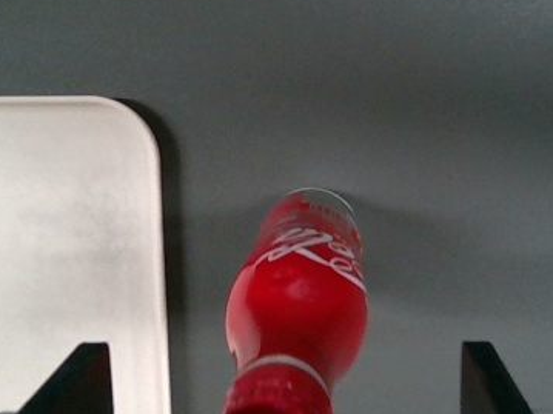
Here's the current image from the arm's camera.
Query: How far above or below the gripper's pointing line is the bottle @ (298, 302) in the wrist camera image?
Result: 0.7 centimetres up
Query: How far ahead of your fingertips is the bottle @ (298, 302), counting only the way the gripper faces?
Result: approx. 1.8 centimetres
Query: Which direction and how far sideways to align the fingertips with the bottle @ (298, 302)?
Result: 0.4 centimetres right
